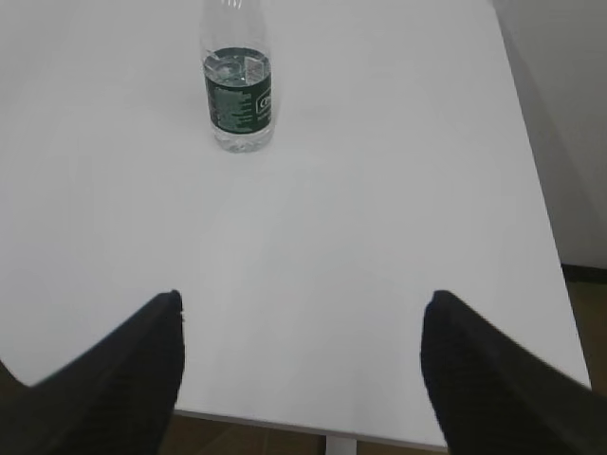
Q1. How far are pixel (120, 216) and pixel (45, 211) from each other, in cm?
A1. 6.4 centimeters

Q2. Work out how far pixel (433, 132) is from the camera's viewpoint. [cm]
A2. 49.9 centimeters

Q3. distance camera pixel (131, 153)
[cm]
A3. 45.3 centimeters

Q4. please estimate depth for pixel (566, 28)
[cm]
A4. 71.4 centimeters

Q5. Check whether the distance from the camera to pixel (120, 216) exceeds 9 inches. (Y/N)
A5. Y

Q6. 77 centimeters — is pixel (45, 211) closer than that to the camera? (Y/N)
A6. Y

